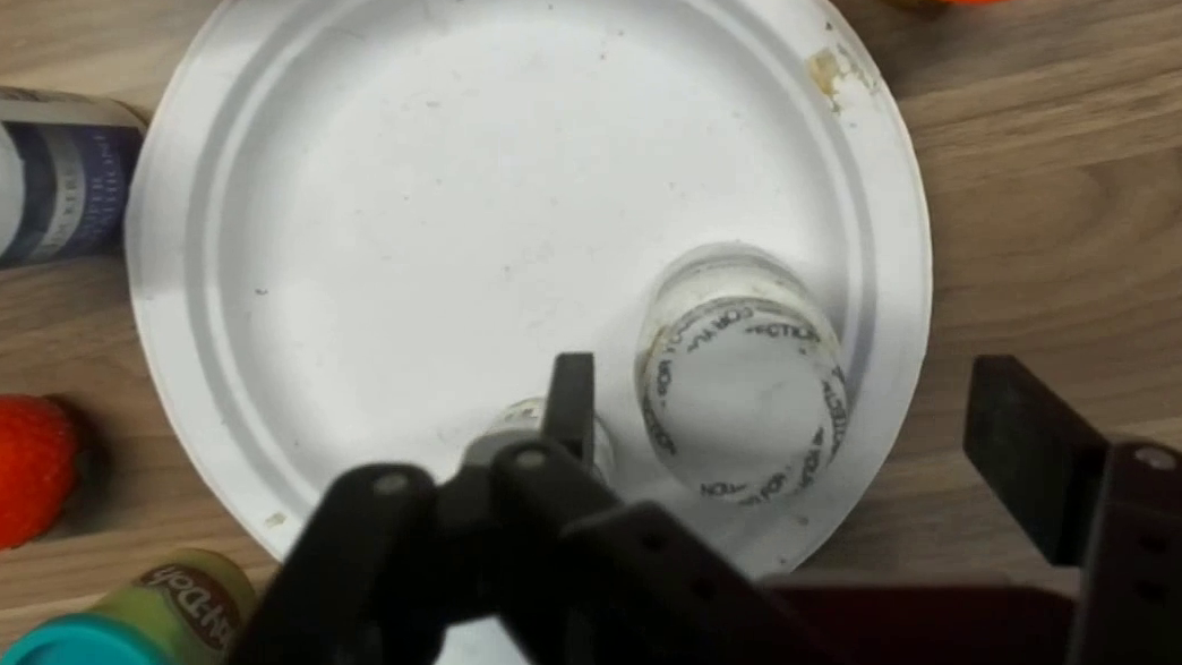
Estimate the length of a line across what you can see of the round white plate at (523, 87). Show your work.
True size ≈ 21.3 cm
Edges: (132, 200), (927, 230)
Apparent size = sqrt((927 - 132)^2 + (230 - 200)^2) = 796 px
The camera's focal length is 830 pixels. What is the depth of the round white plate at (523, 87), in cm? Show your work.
Depth = focal length * true size / apparent size = 830 * 21.3 / 796 = 22.2 cm
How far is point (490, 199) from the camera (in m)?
0.240
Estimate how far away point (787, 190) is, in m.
0.233
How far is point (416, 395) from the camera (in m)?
0.252
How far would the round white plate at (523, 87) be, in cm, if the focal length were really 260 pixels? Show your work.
Depth = focal length * true size / apparent size = 260 * 21.3 / 796 = 7.0 cm
